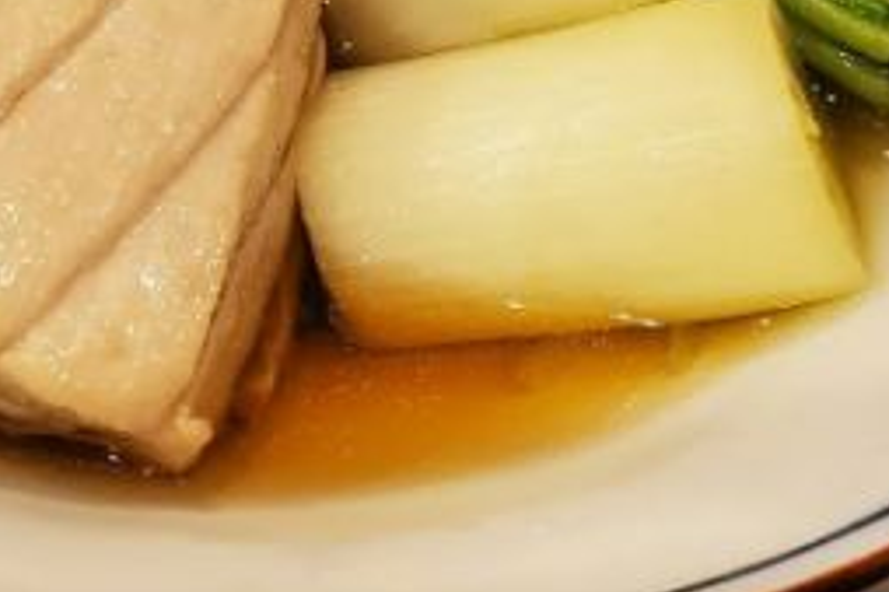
Q1. Find the depth of the cooked leek segment at (x=579, y=183). Measure in millimeters. No need to be exact. Answer in JSON.
A1. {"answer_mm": 239}

Q2. Find the depth of pixel (x=131, y=401). Measure in millimeters. No need to be exact. Answer in JSON.
A2. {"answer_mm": 212}

Q3. depth of pixel (x=8, y=271)
Measure in millimeters. No need to be exact. Answer in JSON.
A3. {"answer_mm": 216}

Q4. What's the distance from my viewpoint to pixel (x=299, y=404) in millimeters? No need to be exact. Answer in JSON.
A4. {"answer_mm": 245}

